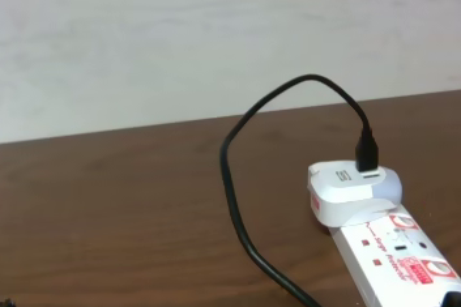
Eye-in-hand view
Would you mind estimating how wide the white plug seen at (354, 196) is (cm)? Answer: 5.0 centimeters.
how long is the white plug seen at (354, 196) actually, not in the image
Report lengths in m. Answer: 0.072 meters.
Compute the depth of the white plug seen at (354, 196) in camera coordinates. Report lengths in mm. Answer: 336 millimeters.
